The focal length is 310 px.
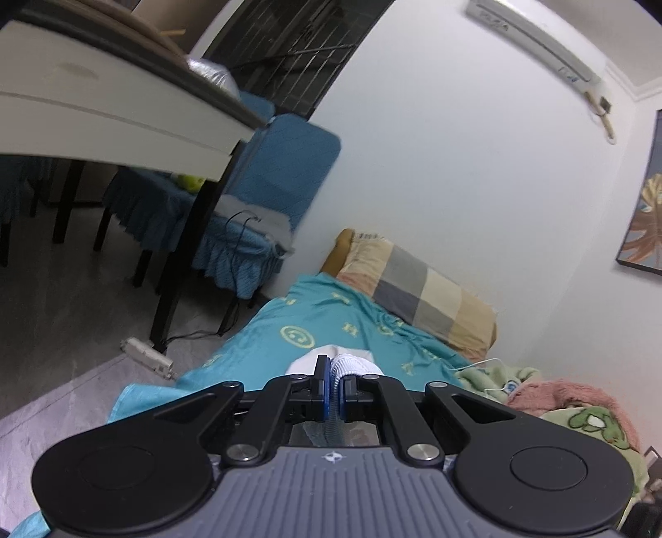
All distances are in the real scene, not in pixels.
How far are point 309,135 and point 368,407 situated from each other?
1.434 meters

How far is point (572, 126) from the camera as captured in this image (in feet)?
3.657

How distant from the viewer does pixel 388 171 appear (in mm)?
1332

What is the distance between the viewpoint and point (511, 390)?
0.739m

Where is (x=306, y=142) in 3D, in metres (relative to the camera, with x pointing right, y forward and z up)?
(-0.130, 1.320, 0.678)

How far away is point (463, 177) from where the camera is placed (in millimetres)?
1285

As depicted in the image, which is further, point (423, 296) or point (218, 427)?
point (423, 296)

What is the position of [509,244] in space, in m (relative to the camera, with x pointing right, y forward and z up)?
(0.844, 1.311, 0.210)

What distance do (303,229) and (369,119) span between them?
0.615 metres

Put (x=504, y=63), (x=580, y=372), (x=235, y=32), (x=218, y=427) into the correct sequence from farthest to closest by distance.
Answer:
(x=235, y=32) → (x=504, y=63) → (x=580, y=372) → (x=218, y=427)

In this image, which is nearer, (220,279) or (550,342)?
(220,279)

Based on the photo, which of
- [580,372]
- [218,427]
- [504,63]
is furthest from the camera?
[504,63]

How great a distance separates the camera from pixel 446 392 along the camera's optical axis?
91 millimetres

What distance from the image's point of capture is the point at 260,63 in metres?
1.365

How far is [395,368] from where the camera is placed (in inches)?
28.02

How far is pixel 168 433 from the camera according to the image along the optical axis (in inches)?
2.38

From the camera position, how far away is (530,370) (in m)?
0.884

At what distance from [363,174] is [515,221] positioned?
769 millimetres

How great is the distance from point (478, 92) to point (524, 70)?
1.190ft

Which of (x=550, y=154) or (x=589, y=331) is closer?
(x=589, y=331)

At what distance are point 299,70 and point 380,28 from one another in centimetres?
50.1

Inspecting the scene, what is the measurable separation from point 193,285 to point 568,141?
80.55 inches

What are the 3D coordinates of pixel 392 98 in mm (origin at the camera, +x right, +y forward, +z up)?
(274, 1255, 904)
